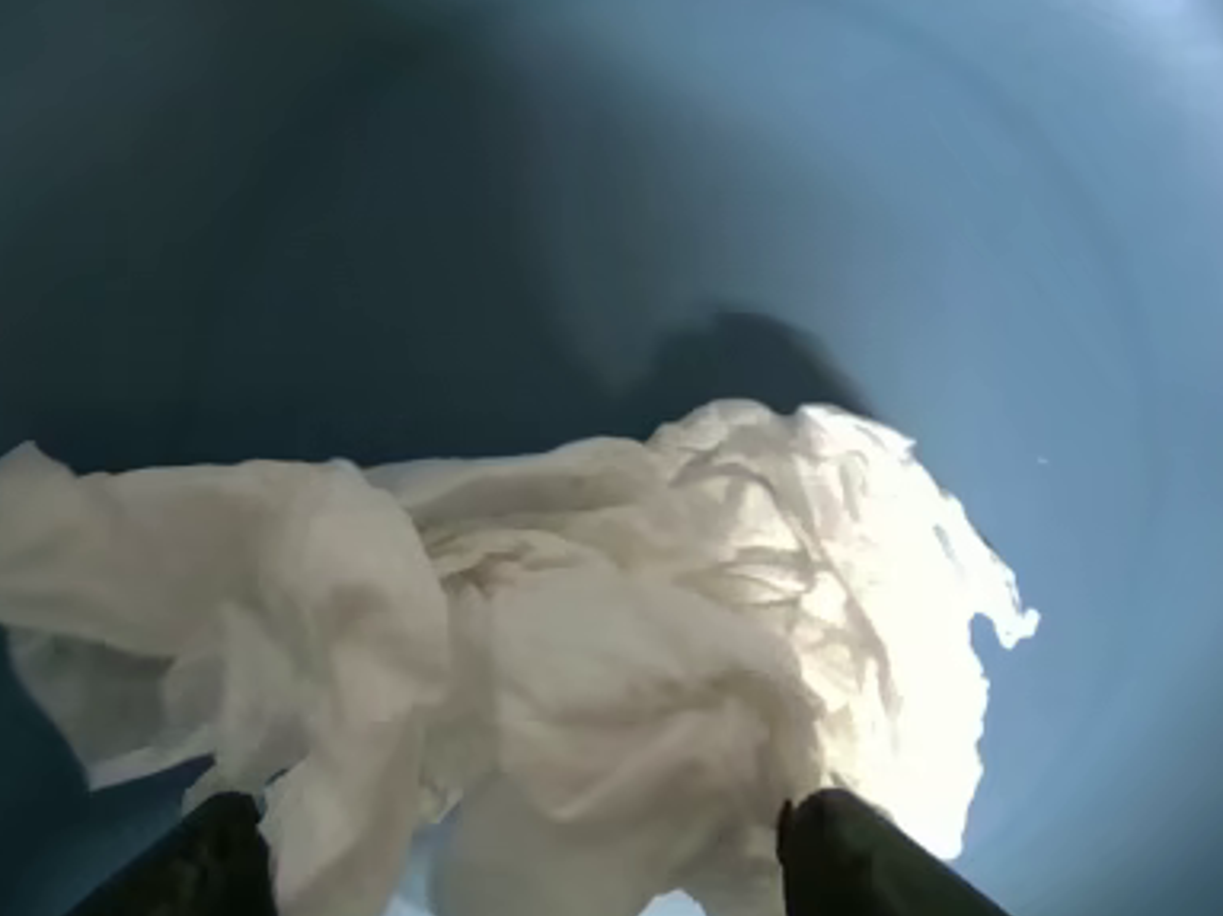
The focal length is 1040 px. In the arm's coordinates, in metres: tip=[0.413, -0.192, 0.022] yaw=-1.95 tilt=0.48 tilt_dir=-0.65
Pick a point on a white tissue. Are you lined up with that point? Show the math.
White tissue: at (601, 639)
Going straight down, the gripper lands at: (511, 847)
Offset right in the picture ≈ 0.007 m
Offset up in the picture ≈ 0.019 m
Picture right, in the arm's axes = (cos(yaw), sin(yaw)) = (cos(-1.95), sin(-1.95)) = (-0.370, -0.929)
Picture up, in the arm's axes = (-sin(yaw), cos(yaw)) = (0.929, -0.370)
Move = offset right × picture right + offset up × picture up = 0.007 × (-0.370, -0.929) + 0.019 × (0.929, -0.370) = (0.015, -0.014) m
New position = tip + move = (0.413, -0.192) + (0.015, -0.014) = (0.428, -0.206) m
Length of the move = √(0.015² + (-0.014)²) = 0.021 m
Lined up (within 0.02 m)? 0.021 ≥ 0.02, so no
